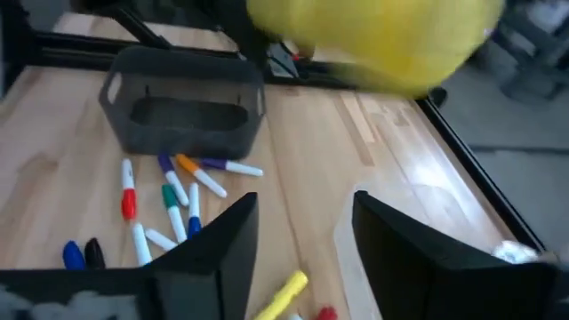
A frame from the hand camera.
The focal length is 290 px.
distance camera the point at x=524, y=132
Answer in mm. 2383
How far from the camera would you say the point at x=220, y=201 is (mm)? 365
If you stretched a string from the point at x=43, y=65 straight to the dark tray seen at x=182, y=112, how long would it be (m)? 0.235
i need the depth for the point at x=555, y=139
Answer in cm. 241.2
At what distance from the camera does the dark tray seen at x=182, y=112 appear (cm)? 45.2
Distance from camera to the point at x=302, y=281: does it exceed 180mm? yes
